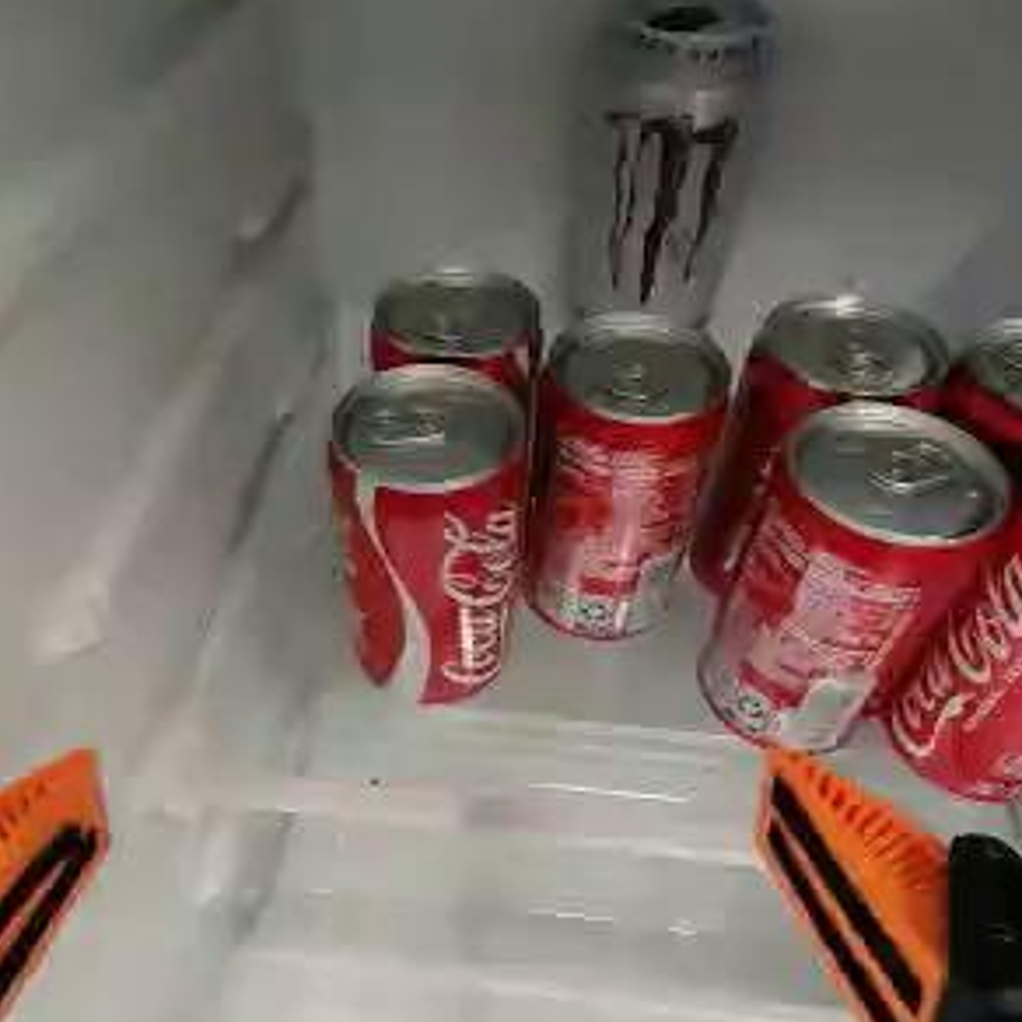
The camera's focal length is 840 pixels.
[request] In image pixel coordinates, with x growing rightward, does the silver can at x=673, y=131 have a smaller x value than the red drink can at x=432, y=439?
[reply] no
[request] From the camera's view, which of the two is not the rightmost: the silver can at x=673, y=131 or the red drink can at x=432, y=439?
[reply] the red drink can
